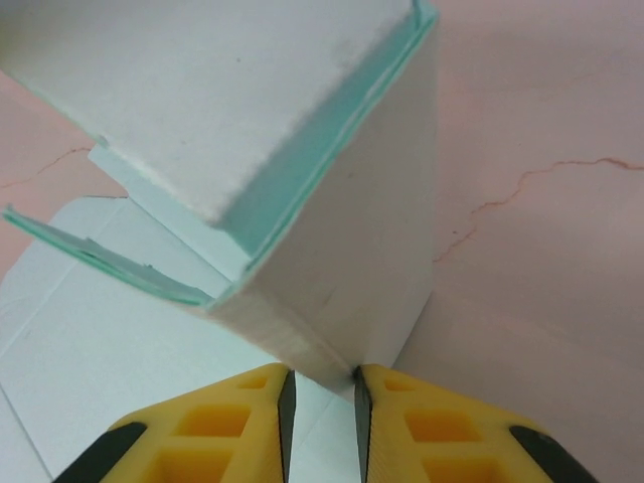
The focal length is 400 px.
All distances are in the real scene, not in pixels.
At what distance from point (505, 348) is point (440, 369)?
0.02 metres

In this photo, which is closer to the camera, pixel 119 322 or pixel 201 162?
pixel 201 162

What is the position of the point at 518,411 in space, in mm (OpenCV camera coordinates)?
(58, 49, 114)

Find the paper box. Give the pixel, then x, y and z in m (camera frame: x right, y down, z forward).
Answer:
(333, 272), at (0.002, 0.005, 0.063)

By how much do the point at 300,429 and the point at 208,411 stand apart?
0.231 feet

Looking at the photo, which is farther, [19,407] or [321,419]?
[19,407]

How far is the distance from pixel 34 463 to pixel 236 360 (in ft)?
0.32

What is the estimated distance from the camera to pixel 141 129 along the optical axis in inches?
1.99

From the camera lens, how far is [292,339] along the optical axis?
6.4cm

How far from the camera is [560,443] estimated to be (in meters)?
0.11

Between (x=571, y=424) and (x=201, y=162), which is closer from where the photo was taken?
(x=201, y=162)

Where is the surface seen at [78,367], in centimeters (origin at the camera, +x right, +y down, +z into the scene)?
(-10.5, 5.5, 17.0)

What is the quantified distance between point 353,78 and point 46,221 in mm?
219

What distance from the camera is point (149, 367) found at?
0.521ft

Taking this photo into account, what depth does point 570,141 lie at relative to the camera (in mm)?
135

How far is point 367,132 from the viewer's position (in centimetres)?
5.4

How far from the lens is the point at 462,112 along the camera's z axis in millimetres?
152

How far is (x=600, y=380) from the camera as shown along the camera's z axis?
110mm
